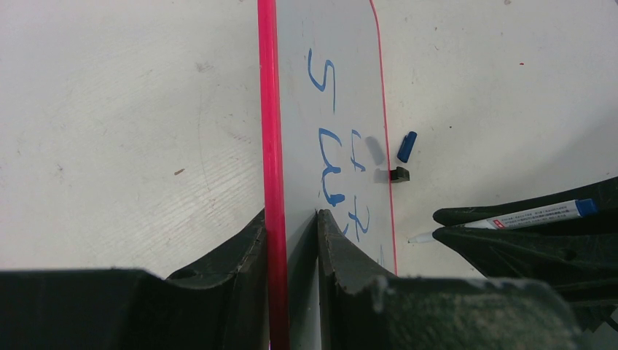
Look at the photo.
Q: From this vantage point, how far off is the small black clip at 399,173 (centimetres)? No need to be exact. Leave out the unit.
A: 39
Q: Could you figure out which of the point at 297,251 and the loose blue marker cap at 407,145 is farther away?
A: loose blue marker cap at 407,145
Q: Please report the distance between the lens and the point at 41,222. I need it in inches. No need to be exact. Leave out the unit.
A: 13
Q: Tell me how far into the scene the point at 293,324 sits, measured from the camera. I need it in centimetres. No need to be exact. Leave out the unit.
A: 11
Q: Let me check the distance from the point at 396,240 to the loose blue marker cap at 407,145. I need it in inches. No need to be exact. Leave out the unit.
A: 5
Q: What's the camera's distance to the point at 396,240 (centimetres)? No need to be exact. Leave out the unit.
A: 40
